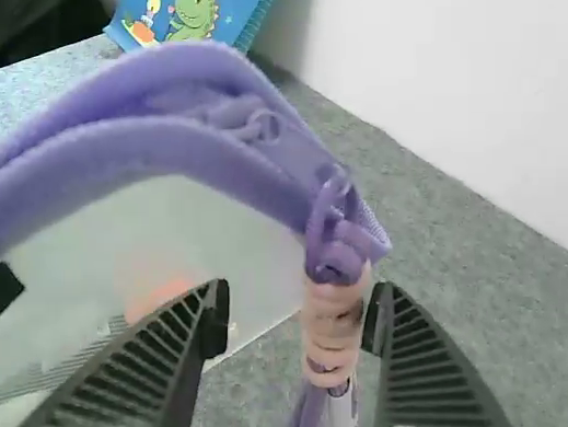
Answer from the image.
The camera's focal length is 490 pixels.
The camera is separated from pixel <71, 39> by 73cm.
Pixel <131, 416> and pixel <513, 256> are 46cm apart.
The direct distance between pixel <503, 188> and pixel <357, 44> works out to 22cm.
